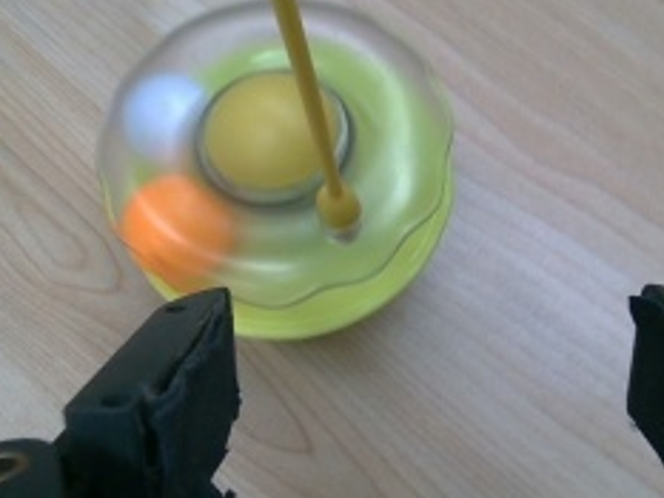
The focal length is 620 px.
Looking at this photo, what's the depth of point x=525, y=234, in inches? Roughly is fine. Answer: ~8 in
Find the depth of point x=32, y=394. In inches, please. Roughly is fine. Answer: ~7 in
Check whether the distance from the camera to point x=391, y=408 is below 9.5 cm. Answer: no
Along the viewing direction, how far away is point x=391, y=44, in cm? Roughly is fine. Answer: ~16 cm
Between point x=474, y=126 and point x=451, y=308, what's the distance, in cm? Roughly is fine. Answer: ~7 cm
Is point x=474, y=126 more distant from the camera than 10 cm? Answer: yes
